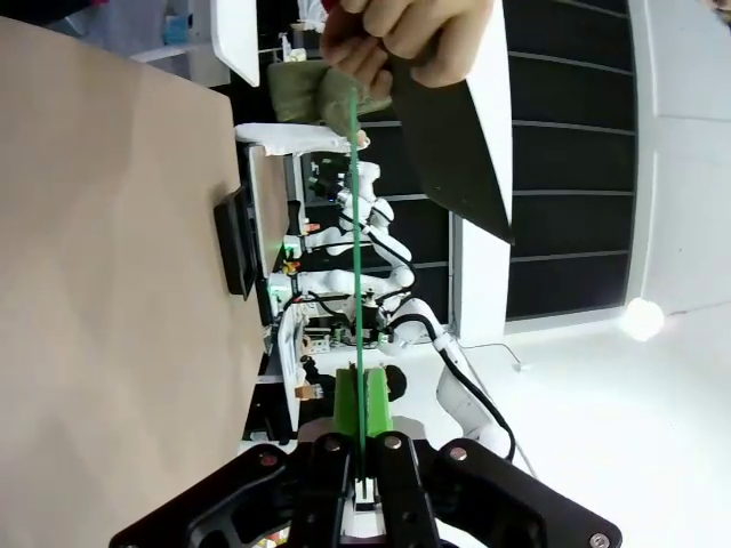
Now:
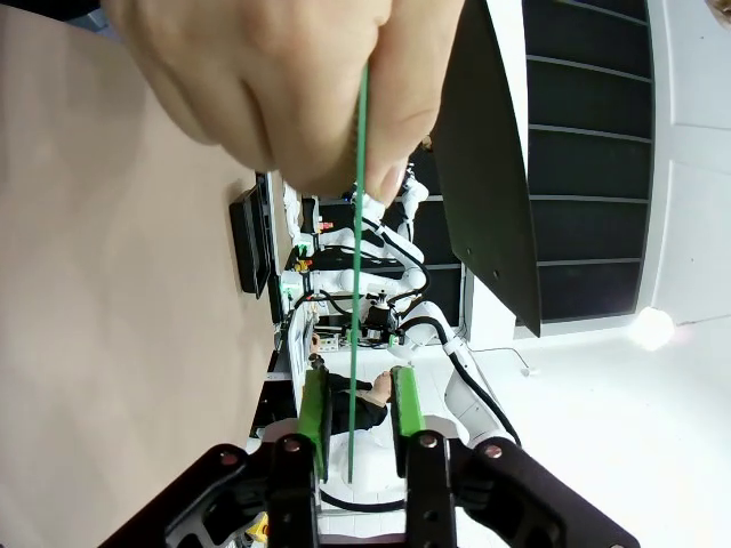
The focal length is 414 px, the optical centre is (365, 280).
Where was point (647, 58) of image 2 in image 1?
[628, 52]
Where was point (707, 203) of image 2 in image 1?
[693, 193]
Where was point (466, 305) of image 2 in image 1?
[455, 302]
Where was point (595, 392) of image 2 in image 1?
[587, 384]
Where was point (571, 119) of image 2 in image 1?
[554, 114]
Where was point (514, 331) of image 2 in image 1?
[504, 327]
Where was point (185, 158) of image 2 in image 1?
[169, 161]
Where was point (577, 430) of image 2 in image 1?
[571, 424]
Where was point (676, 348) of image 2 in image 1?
[667, 338]
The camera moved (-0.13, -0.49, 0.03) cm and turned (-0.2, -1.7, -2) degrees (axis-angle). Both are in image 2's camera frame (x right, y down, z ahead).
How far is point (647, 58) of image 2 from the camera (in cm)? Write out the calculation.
Match in image 1: (628, 52)
Lens distortion: too large to triangulate
Depth by eye ≈ 411.6 cm
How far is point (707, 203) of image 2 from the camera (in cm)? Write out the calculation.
Match in image 1: (693, 193)
Lens distortion: too large to triangulate
Depth by eye ≈ 371.2 cm
